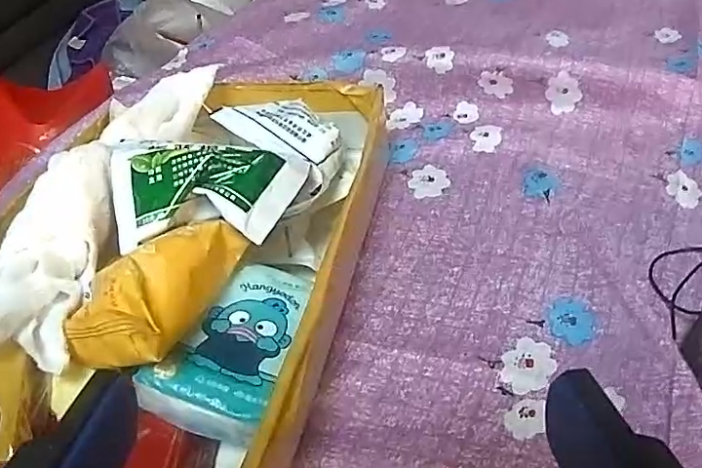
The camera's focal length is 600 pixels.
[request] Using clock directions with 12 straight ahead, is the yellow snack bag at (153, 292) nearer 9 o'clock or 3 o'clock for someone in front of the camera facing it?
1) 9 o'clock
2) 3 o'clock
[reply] 2) 3 o'clock
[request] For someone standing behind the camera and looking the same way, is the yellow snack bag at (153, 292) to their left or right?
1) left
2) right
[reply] 1) left
